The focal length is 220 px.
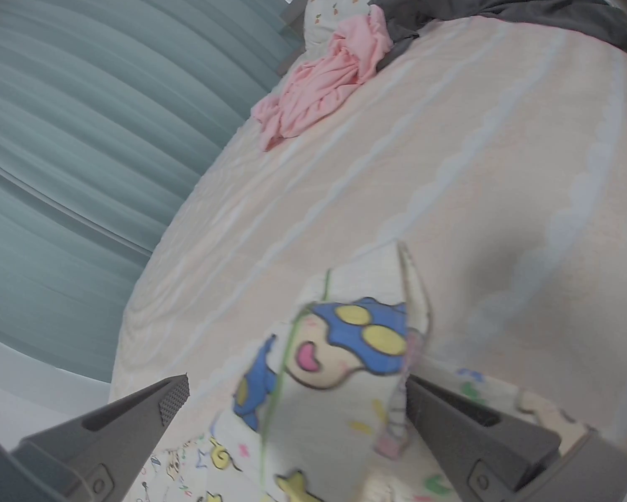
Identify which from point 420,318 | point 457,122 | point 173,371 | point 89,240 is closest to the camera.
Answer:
point 420,318

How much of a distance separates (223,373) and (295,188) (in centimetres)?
21.0

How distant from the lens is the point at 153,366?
0.974 feet

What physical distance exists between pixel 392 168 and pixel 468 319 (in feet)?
0.398

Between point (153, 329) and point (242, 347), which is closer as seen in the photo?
point (242, 347)

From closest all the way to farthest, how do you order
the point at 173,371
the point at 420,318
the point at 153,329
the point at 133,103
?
the point at 420,318 < the point at 173,371 < the point at 153,329 < the point at 133,103

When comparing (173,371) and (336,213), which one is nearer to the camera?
(336,213)

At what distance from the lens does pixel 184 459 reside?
0.139 m

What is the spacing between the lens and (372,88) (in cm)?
24.7

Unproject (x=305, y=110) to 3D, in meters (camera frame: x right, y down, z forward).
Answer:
(-0.006, -0.204, 0.288)

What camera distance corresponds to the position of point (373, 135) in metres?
0.200

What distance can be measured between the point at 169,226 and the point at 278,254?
94.9cm

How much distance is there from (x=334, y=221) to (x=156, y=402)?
163 millimetres

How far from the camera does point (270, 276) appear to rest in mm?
197

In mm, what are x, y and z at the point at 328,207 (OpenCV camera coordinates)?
(13, -38, 191)

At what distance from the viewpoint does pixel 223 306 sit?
228 mm

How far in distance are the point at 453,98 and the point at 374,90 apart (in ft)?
0.393

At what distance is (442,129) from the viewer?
14.7 centimetres

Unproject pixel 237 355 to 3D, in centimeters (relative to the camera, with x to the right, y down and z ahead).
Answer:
(-6.7, 9.4, 17.3)

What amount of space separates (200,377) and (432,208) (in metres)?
0.263

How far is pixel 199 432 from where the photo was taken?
151 mm

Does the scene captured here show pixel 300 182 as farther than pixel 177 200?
No

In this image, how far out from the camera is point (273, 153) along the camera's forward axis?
0.352 m
